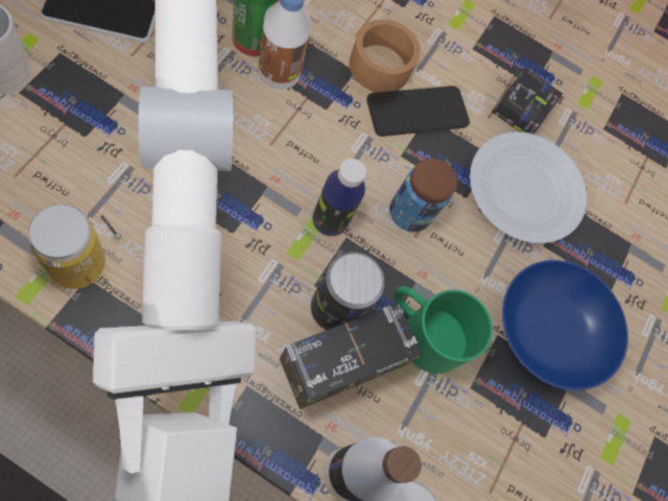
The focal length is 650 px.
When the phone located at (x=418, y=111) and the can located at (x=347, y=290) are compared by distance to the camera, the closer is the can.
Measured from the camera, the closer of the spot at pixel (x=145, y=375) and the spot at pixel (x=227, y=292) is the spot at pixel (x=145, y=375).
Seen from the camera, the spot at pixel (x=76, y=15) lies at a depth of 90.8 cm.
